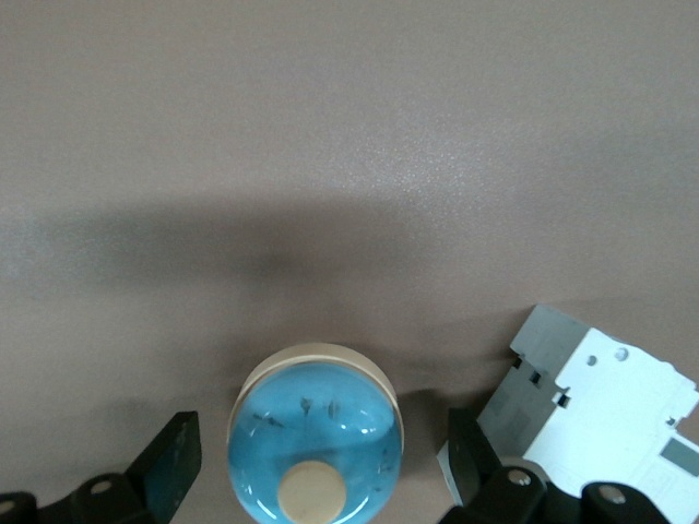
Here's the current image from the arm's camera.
range to pixel [446, 300] (inches):
6.2
pixel [256, 274]–pixel [86, 79] distance (inches):
3.5
pixel [168, 493] depth (inches):
4.8
real distance pixel [168, 493] to pixel [658, 483] (inches):
5.9
Euclidean pixel [3, 226]–pixel [120, 177] (inches):
1.8
depth at pixel [658, 483] (inches):
5.1
